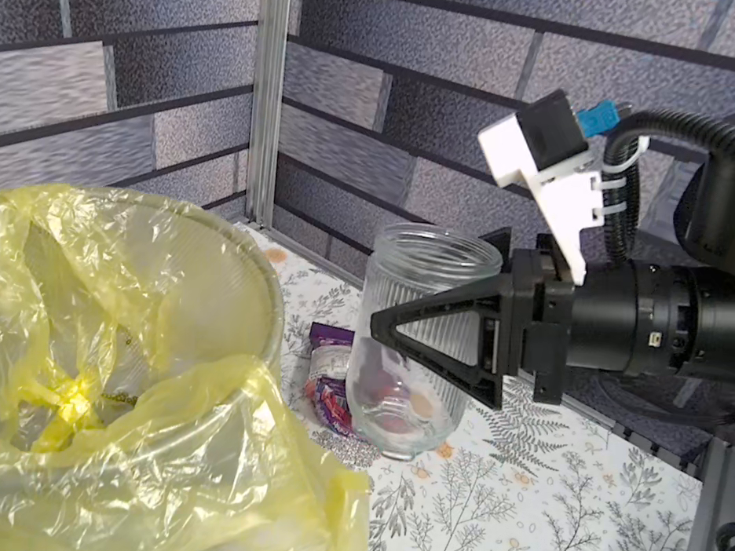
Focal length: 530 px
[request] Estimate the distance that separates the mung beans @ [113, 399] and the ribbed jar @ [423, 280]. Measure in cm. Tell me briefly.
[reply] 24.2 cm or so.
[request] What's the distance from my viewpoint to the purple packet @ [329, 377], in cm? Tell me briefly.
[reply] About 59.6 cm from the camera.
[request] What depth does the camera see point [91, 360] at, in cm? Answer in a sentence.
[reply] The depth is 35.4 cm.
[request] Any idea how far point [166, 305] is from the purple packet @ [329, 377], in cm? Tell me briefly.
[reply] Roughly 26.8 cm in a straight line.
